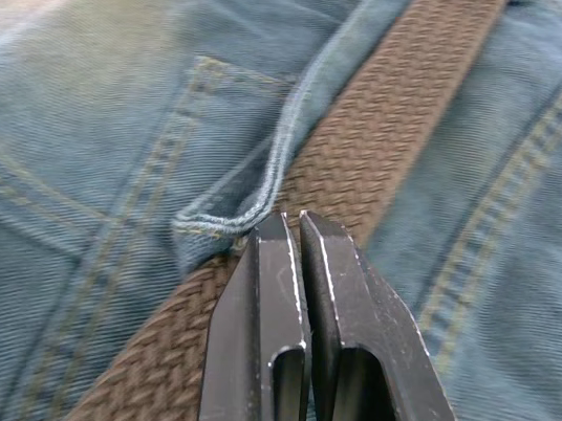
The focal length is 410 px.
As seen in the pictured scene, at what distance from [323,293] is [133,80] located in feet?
0.331

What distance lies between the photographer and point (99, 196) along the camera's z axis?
0.113m

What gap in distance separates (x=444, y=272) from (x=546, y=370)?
0.034 m

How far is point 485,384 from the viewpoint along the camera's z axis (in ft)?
0.341

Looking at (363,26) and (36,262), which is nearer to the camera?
(36,262)

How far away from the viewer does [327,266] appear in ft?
0.227

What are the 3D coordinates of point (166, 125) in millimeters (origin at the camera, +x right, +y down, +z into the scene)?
(-36, -27, 126)

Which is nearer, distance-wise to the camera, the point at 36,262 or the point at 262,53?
the point at 36,262

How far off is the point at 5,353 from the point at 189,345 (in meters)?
0.047

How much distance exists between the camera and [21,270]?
3.93 inches

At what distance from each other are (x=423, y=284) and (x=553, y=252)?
0.048 meters

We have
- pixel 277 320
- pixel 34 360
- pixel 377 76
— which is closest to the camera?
pixel 277 320

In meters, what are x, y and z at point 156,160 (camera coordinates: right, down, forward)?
(-0.037, -0.015, 0.120)

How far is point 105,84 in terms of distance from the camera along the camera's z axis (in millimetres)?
127

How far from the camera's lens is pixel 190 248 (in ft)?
0.315

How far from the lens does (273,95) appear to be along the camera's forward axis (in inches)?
5.50

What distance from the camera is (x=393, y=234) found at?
0.120m

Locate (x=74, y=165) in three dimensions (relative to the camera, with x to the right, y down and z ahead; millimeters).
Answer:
(-59, -13, 115)

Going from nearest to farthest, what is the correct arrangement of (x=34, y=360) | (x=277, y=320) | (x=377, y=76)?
(x=277, y=320), (x=34, y=360), (x=377, y=76)

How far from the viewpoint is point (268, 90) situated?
0.140m

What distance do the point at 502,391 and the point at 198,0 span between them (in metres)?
0.155

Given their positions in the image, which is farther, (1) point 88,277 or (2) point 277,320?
(1) point 88,277
